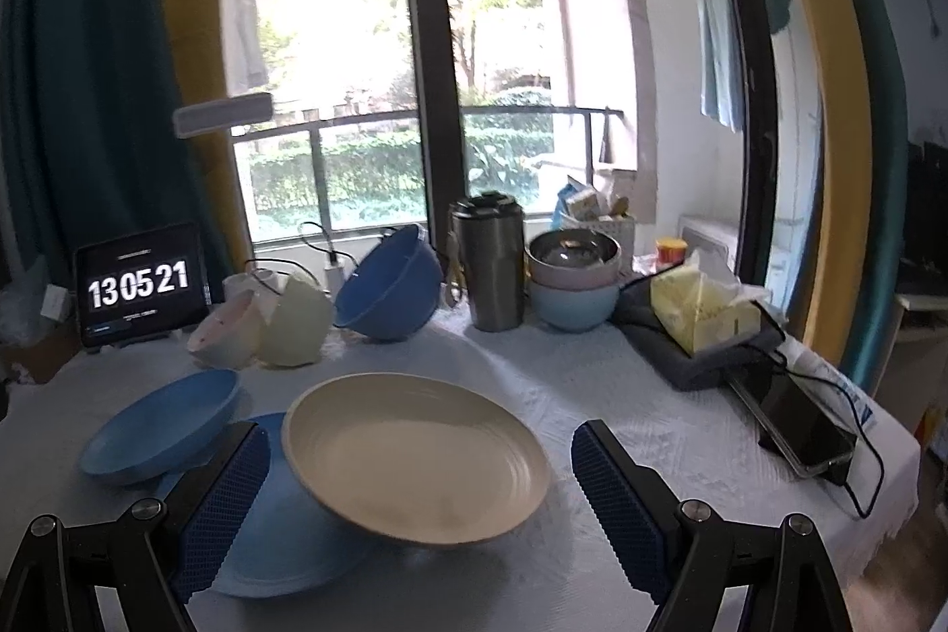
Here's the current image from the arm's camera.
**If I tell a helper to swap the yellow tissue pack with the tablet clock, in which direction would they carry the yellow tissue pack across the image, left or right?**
left

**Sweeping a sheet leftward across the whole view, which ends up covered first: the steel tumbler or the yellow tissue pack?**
the yellow tissue pack

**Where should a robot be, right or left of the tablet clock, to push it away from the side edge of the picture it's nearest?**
left

